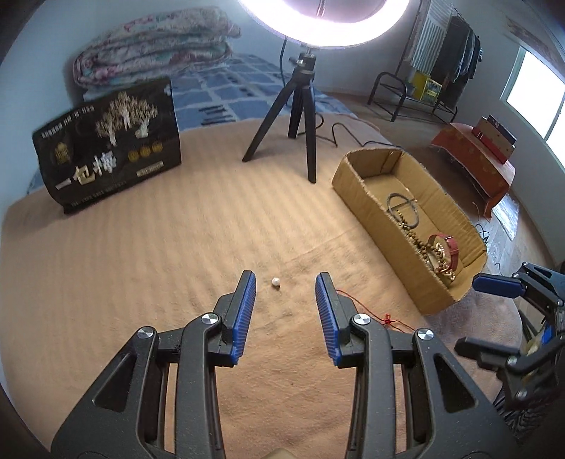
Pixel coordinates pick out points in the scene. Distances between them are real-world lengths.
the spot at (294,335) distance from the spot at (454,231)	32.5 centimetres
the spot at (177,131) behind the spot at (290,399) (depth)	12.5 centimetres
the spot at (144,150) distance from viewpoint	26.2 centimetres
the spot at (378,90) camera distance	179.2 centimetres
measured depth of the spot at (294,335)	20.3 centimetres
measured distance the spot at (290,399) to the spot at (144,150)	36.5 centimetres
lens-to-spot at (454,231) distance	30.0 centimetres
